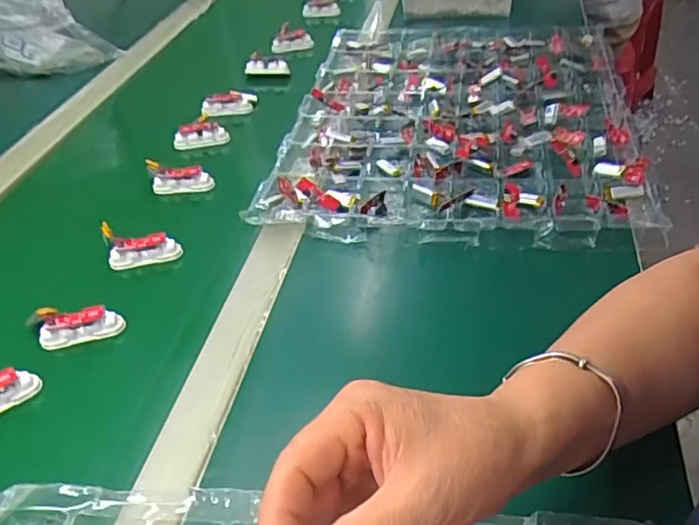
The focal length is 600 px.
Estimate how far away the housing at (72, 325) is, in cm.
46.8
